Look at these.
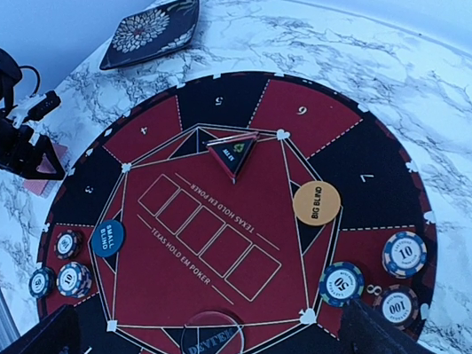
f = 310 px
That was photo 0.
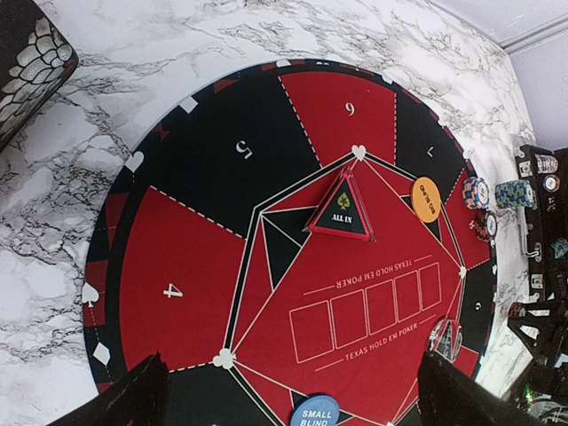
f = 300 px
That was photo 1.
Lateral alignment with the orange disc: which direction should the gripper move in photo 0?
Right.
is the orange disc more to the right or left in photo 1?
Right.
